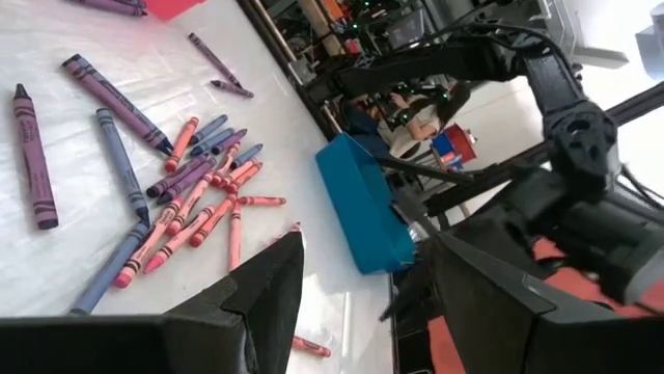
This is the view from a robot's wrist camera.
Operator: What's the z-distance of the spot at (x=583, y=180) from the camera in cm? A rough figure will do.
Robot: Looks like 31 cm.
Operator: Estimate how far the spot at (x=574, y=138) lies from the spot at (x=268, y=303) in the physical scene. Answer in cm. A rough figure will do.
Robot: Best guess: 36 cm.
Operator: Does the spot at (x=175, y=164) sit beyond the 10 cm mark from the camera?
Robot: yes
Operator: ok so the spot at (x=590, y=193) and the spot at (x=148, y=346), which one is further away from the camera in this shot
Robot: The spot at (x=590, y=193) is further away.
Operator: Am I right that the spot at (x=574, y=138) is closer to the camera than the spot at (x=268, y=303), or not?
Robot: no
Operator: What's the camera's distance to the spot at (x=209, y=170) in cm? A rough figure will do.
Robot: That's 32 cm.
